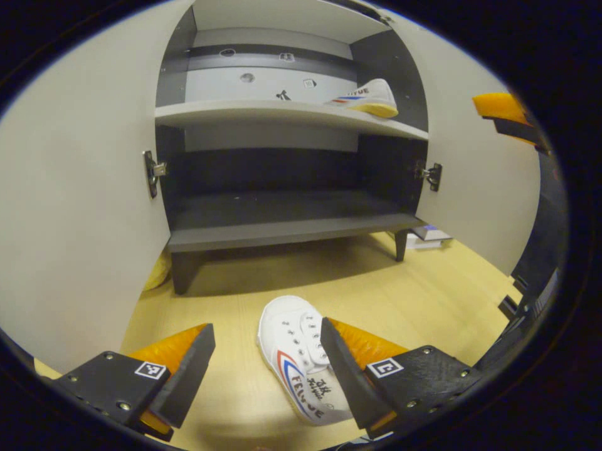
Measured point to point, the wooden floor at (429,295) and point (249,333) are 36.4 centimeters apart.
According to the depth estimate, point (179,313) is 25.0 centimeters from the camera.
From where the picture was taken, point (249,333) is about 24.5 centimeters away.
